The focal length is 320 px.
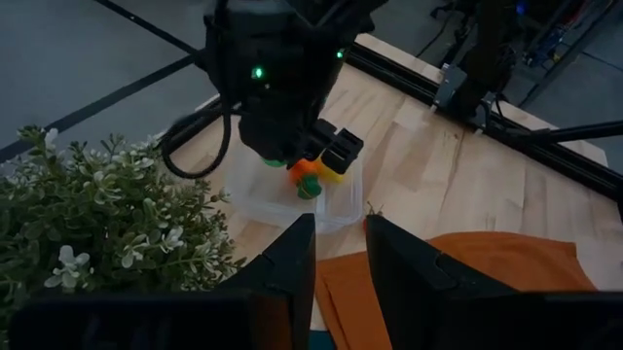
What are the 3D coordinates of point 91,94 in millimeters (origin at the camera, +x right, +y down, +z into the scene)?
(-1262, -473, 1769)

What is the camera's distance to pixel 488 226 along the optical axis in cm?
51.8

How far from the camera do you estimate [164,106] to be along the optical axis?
1845 mm

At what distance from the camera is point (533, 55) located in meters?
3.150

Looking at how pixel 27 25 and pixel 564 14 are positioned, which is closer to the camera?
pixel 27 25

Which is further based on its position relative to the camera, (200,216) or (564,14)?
(564,14)

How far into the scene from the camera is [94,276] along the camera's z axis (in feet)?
0.553

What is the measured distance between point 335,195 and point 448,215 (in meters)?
0.191

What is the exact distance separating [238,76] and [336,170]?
0.500 feet

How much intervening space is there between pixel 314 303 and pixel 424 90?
1.848 ft

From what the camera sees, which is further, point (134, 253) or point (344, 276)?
point (344, 276)

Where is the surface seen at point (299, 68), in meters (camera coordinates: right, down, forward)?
(-0.012, -0.095, 0.272)

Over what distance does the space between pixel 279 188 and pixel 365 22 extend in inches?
10.10

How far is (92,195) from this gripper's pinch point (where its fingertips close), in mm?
140

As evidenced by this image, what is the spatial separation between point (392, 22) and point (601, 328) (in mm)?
3733

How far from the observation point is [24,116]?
5.186ft

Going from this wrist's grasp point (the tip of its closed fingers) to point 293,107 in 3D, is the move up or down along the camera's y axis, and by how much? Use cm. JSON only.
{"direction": "up", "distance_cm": 8.6}

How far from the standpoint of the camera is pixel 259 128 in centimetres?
30.5

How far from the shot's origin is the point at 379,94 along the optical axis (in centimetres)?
70.0

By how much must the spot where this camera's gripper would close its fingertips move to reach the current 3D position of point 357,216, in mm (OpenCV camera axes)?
(44, 28, 276)

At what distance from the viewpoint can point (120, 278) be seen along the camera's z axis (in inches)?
7.01

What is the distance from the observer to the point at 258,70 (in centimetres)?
25.6

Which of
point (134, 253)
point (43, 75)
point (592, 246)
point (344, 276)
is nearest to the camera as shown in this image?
point (134, 253)

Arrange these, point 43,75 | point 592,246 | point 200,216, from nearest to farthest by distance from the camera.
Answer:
point 200,216, point 592,246, point 43,75

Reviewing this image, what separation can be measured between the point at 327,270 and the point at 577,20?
13.469ft

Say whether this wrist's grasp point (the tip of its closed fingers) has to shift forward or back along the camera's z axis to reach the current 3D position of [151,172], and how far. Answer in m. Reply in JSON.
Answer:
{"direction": "forward", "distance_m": 0.084}

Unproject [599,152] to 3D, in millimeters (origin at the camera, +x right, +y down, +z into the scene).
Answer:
(689, -63, 751)
